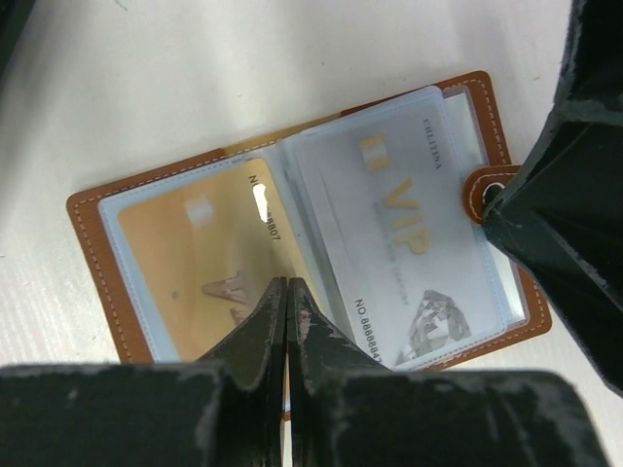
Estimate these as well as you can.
- est. distance the spot at (443, 68) to the spot at (495, 48) (millimetres): 22
- distance camera to the spot at (18, 25) (millimetres): 115
- the spot at (136, 147) depth value (millimetres): 146
- proximity winner the spot at (578, 447) vs the spot at (476, 215): spot at (578, 447)
